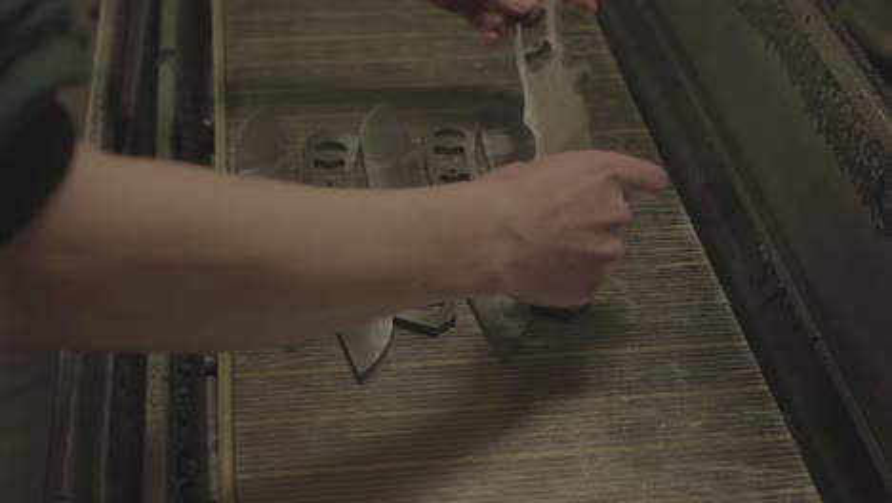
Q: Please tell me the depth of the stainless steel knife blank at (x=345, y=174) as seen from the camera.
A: 109 centimetres.
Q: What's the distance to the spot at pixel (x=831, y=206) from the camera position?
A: 105 centimetres.
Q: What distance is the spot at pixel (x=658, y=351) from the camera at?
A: 101 centimetres.
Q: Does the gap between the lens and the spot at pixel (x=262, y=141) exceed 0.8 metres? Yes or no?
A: Yes.
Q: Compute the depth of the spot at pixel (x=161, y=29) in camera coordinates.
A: 129 centimetres.
